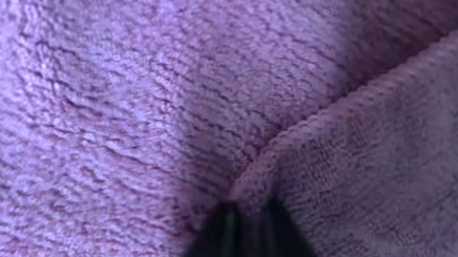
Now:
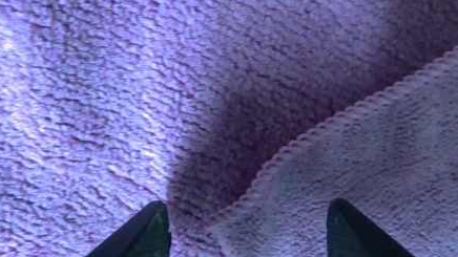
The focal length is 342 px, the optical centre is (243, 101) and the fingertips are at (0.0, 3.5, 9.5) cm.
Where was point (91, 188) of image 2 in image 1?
[86, 170]
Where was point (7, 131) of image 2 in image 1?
out of view
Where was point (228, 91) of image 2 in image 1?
[256, 57]
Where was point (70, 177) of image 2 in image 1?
[59, 155]
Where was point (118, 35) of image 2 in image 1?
out of view
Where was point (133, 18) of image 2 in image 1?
out of view
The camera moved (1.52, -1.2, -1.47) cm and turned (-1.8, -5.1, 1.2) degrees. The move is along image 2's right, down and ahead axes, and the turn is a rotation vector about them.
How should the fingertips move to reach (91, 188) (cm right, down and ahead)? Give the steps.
Match in image 1: (86, 170)
Lens distortion: small
Corrected for the turn = (86, 170) rotated by (1.8, 5.1, -1.2) degrees = (124, 159)
Disparity in x = 124 - 91 = 33 px
Pixels from centre = 124 - 243 = -119 px
Depth = (focal length × move right - pixels from centre × move ahead) / disparity = (342 × 1.52 - (-119) × (-1.47)) / 33 = (519.84 - 174.93) / 33 = 344.91 / 33 = 10.5 cm
Right of the camera = (x - centre x) × depth / focal length = (91 - 243) × 10.5 / 342 = -4.7 cm
Down from the camera = (y - centre y) × depth / focal length = (188 - 101) × 10.5 / 342 = 2.7 cm
From the fingertips = (right, down, depth) - fingertips = (-4.7, 2.7, 10.5) - (0.0, 3.5, 9.5) = (-4.7, -0.8, 1.0) cm
Is that point where the fingertips would close? maybe
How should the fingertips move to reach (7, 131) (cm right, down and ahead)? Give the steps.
Match in image 1: out of view, so can't triangulate
Depth by eye ≈ 10.0 cm
Right of the camera = (x - centre x) × depth / focal length = (7 - 243) × 10.0 / 342 = -6.9 cm
Down from the camera = (y - centre y) × depth / focal length = (131 - 101) × 10.0 / 342 = 0.9 cm
From the fingertips = (right, down, depth) - fingertips = (-6.9, 0.9, 10.0) - (0.0, 3.5, 9.5) = (-6.9, -2.6, 0.5) cm
Is that point where the fingertips would close? no
